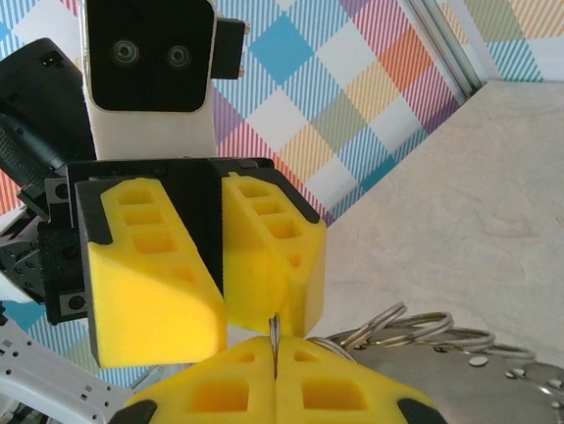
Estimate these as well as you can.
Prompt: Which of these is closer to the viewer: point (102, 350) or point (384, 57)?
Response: Point (102, 350).

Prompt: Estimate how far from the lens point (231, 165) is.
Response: 6 in.

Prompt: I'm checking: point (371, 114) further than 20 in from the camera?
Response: Yes.

